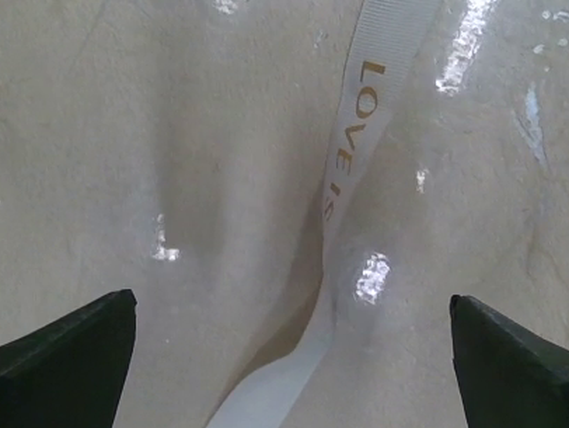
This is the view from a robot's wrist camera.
how far away is the spot at (251,68) from the camera in this shot
No need to be exact.

0.17 meters

How far away from the viewer does the spot at (332,17) sit? No need to be exact.

0.16 meters

between the spot at (52,295) and the spot at (182,44) which is further from camera

the spot at (52,295)

Find the real distance, not the image one, between the spot at (296,327) and the spot at (182,44). No need to be exact.

0.10 meters

what is distance between the spot at (52,295) and the spot at (332,17)
No need to be exact.

0.13 meters

So how far away from us is the spot at (531,236) in this picture? No need to be exact.

0.18 meters

distance from the spot at (251,68) to the spot at (531,236)? No need to be exact.

0.11 meters

